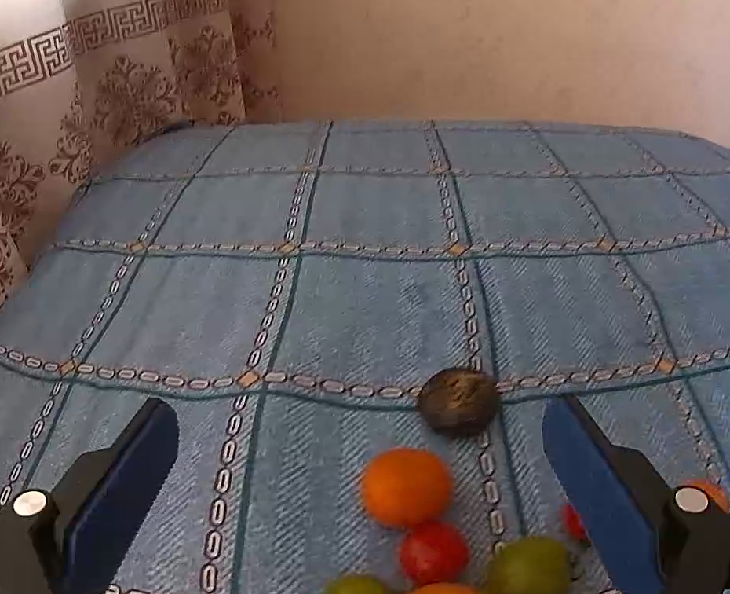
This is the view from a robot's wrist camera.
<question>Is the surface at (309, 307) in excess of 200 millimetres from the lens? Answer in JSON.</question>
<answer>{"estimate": true}</answer>
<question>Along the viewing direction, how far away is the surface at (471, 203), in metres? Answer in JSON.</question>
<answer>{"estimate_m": 0.406}</answer>
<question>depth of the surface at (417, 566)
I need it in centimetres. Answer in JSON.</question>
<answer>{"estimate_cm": 17.0}</answer>
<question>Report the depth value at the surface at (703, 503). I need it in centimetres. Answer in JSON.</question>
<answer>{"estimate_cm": 6.5}</answer>
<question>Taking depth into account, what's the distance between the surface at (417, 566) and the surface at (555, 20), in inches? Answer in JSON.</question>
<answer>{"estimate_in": 48.1}</answer>
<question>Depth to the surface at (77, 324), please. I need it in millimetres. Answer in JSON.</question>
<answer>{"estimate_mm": 296}</answer>
